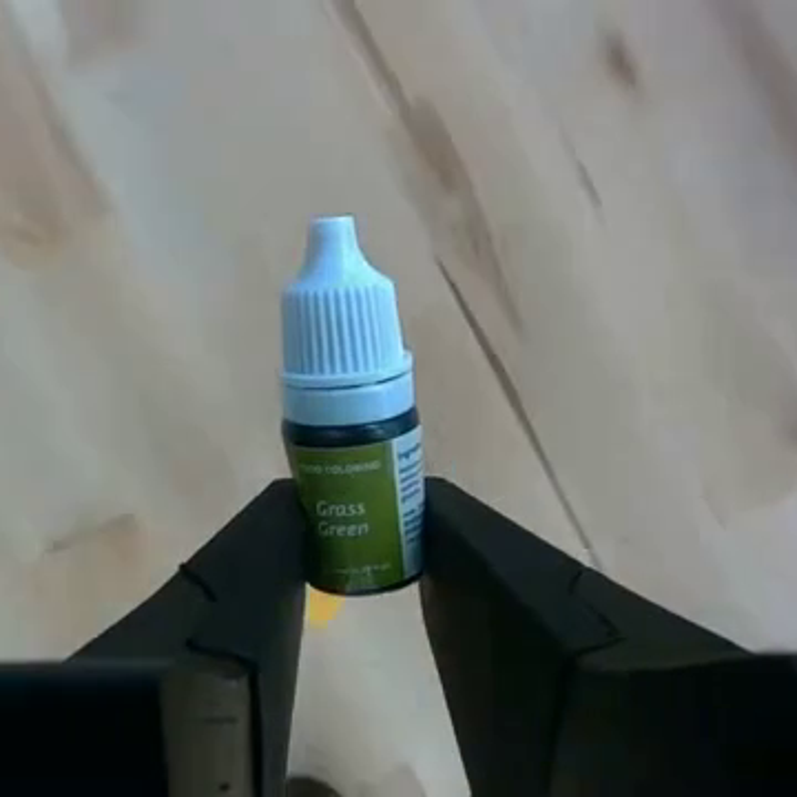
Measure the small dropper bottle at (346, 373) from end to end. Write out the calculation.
Physical span ≈ 4.9 cm
Edge pixels: (332, 217), (366, 594)
Span in pixels = √((366 − 332)² + (594 − 217)²) = 379 px
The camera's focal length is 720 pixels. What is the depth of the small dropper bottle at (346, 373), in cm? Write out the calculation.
Distance from the camera = focal length × physical span ÷ span in pixels = 720 × 4.9 ÷ 379 = 9.3 cm
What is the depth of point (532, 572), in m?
0.074
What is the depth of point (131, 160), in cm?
24.4
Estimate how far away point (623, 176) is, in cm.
23.8
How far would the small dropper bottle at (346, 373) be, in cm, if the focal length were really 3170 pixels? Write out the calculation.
Distance from the camera = focal length × physical span ÷ span in pixels = 3170 × 4.9 ÷ 379 = 41.0 cm
